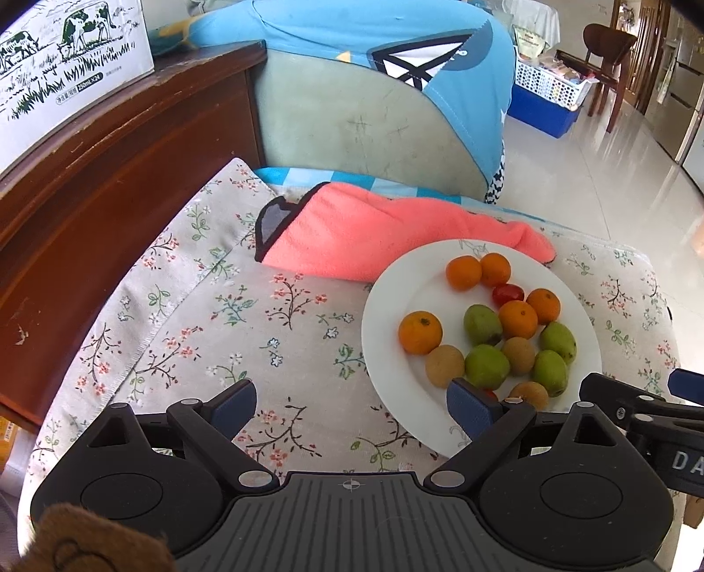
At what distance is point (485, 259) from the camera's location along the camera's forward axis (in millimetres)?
267

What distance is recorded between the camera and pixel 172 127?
25.7 centimetres

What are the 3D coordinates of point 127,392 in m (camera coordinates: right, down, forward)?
(-0.190, 0.075, 0.223)

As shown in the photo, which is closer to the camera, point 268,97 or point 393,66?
point 393,66

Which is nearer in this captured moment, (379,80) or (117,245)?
(117,245)

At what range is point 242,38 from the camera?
0.305 m

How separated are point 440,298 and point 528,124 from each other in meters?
1.695

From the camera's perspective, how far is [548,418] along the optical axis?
0.269 ft

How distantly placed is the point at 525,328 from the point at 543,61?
65.04 inches

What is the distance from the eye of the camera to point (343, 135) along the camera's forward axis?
38.2 cm

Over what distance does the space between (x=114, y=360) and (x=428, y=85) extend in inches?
15.95

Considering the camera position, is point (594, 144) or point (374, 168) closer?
point (374, 168)

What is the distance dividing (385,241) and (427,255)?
1.58 inches

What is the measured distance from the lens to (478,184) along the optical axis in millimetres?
374

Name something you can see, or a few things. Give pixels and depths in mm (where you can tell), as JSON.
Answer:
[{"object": "wooden cabinet", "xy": [110, 176], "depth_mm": 211}, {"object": "pink towel", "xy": [374, 238], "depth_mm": 288}, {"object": "white plate", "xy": [387, 308], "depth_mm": 254}, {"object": "milk carton box", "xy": [66, 66]}]

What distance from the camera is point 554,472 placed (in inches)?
2.07

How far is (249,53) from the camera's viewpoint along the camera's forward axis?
291mm

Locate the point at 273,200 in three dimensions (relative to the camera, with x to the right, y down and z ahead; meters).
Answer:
(-0.088, -0.115, 0.347)
